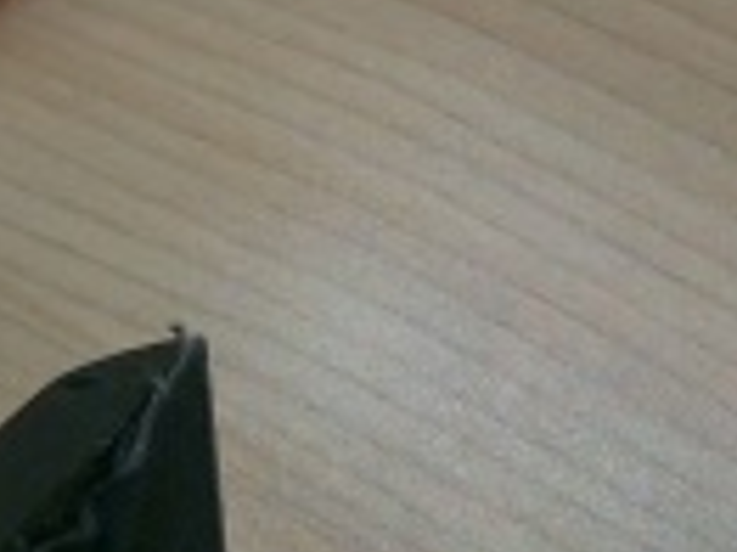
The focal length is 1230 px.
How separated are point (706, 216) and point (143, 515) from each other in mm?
94

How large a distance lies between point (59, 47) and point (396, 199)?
5.0 centimetres

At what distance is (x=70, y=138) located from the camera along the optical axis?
0.168m

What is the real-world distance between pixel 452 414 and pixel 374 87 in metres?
0.046

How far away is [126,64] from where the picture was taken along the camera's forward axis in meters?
0.171

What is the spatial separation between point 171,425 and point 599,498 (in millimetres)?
69

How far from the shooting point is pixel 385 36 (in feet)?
0.553

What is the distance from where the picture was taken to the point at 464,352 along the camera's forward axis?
151mm

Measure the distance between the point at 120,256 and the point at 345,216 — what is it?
0.028 m

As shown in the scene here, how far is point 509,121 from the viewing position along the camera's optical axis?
0.162 metres

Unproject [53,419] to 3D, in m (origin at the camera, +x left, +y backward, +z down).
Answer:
(0.020, -0.085, 0.010)

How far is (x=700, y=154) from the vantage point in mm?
157

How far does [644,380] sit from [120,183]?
0.233 feet

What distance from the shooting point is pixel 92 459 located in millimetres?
80

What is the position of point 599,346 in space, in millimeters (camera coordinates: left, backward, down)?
(-29, -149, 9)

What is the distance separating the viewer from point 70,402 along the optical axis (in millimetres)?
88

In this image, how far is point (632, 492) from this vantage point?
142 mm

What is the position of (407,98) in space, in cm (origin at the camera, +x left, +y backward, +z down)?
(-0.6, -16.5, -2.3)
